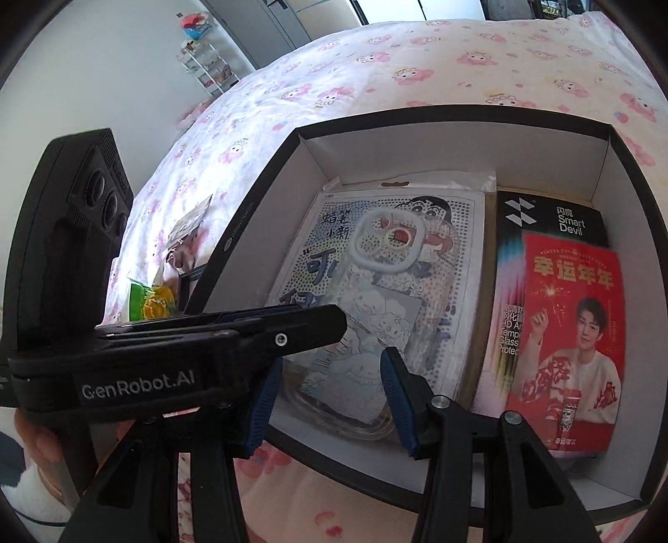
Can you tell me whether the spot at [371, 366] or the spot at [345, 238] is closer to the camera? Tell me briefly. -> That would be the spot at [371, 366].
Can you tell me whether the spot at [173, 441] or the spot at [172, 126] is closer to the camera? Tell me briefly. -> That would be the spot at [173, 441].
Can you tell me whether the spot at [524, 239] or the spot at [432, 223] is closer to the camera? Tell me briefly. -> That would be the spot at [524, 239].
For this image, determine the depth of the spot at [296, 70]. (in centimetres) Tell me briefly. -> I'd estimate 61.5 centimetres.
